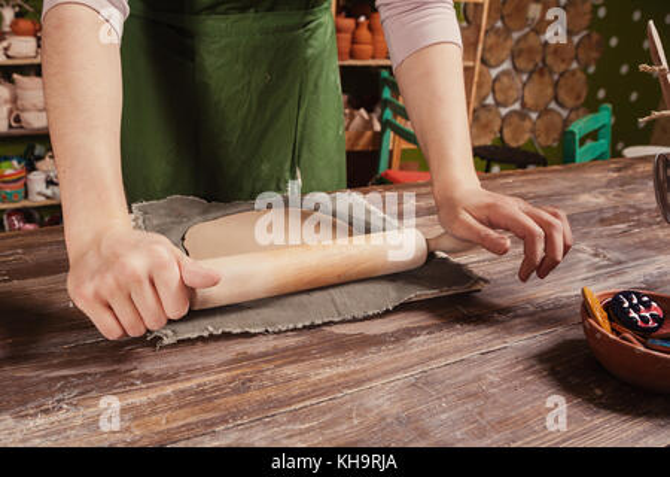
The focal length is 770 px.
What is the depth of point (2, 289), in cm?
124.8
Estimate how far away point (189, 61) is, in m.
1.724
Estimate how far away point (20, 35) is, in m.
3.350
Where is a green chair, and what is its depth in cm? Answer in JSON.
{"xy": [593, 146], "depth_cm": 247.4}
